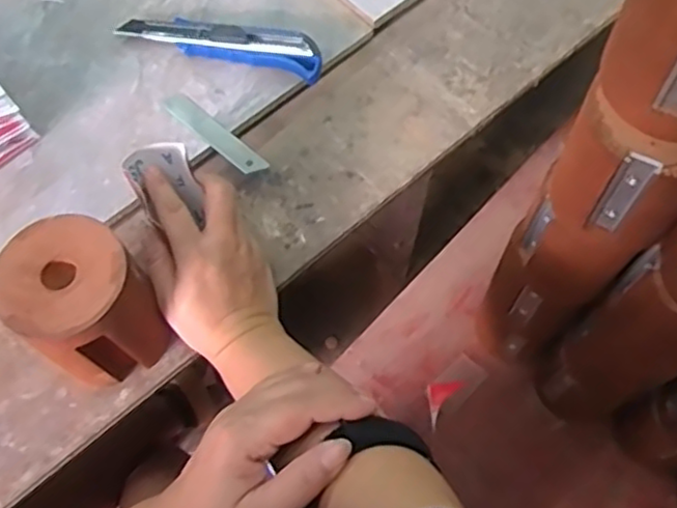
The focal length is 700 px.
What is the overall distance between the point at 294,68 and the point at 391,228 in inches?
17.97

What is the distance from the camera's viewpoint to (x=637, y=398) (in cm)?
59.4

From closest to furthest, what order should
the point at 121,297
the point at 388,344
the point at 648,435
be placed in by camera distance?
the point at 121,297, the point at 648,435, the point at 388,344

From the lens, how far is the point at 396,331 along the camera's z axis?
723 mm

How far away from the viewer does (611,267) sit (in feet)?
1.51

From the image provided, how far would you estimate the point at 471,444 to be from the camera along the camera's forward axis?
0.66 metres

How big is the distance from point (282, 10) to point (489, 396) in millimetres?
407

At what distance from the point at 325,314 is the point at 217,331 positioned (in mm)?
673

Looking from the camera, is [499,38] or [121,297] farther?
[499,38]

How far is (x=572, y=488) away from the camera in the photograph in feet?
2.16

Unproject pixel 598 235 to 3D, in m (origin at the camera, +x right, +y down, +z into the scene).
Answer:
(0.159, -0.011, 0.424)

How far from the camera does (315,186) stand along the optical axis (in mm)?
531

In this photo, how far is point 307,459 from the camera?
34.0 centimetres

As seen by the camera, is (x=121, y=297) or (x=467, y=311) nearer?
(x=121, y=297)

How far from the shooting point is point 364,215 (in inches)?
20.50

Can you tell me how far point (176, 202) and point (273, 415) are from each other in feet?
0.56

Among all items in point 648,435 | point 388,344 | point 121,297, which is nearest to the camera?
point 121,297

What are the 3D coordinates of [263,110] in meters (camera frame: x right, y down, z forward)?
(-0.058, -0.112, 0.543)

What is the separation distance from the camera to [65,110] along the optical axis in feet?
1.80

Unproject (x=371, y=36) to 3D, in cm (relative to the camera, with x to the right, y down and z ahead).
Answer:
(2.8, -18.1, 57.9)

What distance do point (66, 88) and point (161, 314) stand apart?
222 millimetres

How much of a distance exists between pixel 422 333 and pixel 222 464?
0.41 m

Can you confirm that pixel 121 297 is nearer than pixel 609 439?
Yes
